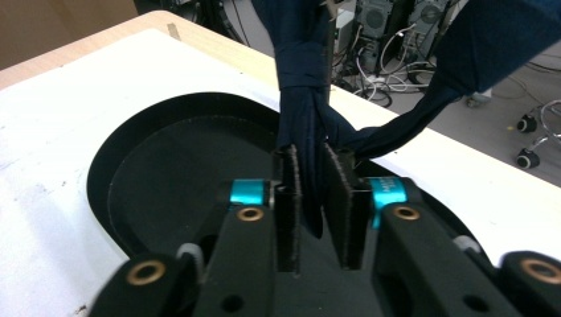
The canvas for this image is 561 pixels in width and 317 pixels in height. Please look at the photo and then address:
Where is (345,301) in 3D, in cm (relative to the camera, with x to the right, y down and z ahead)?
(4.1, 9.1, 18.0)

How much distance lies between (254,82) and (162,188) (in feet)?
0.533

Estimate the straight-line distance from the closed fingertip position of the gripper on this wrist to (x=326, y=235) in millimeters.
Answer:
112

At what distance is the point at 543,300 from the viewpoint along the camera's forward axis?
0.151 ft

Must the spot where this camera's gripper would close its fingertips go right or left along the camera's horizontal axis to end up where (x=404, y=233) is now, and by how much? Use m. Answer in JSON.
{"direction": "right", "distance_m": 0.017}

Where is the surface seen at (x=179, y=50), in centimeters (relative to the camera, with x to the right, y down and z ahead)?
(-13.5, -14.4, 38.4)

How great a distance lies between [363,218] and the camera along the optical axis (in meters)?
0.076

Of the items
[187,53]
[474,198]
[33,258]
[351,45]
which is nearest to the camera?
[33,258]

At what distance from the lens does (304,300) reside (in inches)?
7.13

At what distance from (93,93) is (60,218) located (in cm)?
16.7

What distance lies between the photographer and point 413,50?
1.451 metres

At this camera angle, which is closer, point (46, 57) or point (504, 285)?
point (504, 285)

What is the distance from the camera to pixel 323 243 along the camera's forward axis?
0.673 ft

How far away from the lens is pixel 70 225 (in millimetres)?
219

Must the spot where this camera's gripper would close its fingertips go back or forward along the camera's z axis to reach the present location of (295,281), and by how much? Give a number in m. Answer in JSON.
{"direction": "forward", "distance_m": 0.076}

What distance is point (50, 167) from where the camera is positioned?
0.841 ft

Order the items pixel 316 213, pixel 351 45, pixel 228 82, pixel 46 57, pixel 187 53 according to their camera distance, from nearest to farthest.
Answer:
pixel 316 213 → pixel 228 82 → pixel 187 53 → pixel 46 57 → pixel 351 45

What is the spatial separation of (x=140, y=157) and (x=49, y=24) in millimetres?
1714

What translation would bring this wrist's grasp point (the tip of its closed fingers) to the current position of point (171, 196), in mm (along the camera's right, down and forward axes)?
(-97, 25, 122)

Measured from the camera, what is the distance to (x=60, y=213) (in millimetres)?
226

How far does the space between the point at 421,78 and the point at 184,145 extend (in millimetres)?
1505

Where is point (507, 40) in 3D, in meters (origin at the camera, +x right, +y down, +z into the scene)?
(0.070, -0.036, 0.088)

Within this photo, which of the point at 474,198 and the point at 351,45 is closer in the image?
the point at 474,198

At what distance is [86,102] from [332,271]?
31.1cm

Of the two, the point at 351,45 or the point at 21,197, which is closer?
the point at 21,197

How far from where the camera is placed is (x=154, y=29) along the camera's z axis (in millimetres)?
425

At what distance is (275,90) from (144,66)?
175 millimetres
